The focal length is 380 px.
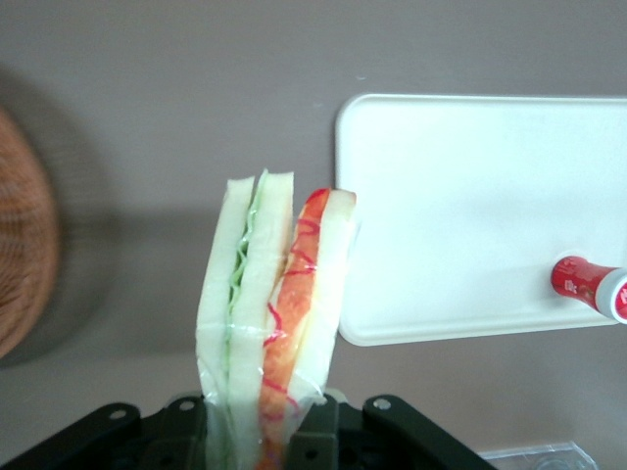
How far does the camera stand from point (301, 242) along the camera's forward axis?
125 millimetres

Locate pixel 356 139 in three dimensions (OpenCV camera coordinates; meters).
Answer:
(0.040, -0.101, 0.383)

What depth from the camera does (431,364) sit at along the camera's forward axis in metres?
0.45

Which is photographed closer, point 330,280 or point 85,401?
point 330,280

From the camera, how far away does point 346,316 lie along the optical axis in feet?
1.37

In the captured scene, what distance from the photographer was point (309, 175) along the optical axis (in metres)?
0.39

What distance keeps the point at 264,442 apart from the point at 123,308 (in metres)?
0.35

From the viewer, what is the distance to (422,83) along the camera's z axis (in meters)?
0.38

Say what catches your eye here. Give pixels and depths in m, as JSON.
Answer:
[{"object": "sandwich", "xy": [269, 322], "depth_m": 0.113}, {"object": "tray", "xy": [470, 195], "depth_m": 0.409}, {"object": "basket", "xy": [24, 256], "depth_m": 0.342}]

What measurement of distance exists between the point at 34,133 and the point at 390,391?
0.45m

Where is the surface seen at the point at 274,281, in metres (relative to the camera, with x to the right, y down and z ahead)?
(-0.013, 0.013, 0.120)

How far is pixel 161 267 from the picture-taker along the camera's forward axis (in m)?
0.38

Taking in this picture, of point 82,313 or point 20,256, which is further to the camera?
point 82,313

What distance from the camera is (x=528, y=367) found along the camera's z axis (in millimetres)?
467

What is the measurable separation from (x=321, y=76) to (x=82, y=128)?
0.23 meters

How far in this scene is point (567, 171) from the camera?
41.9 cm

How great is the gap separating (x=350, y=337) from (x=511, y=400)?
23.3 centimetres

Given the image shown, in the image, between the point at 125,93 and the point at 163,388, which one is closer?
the point at 125,93
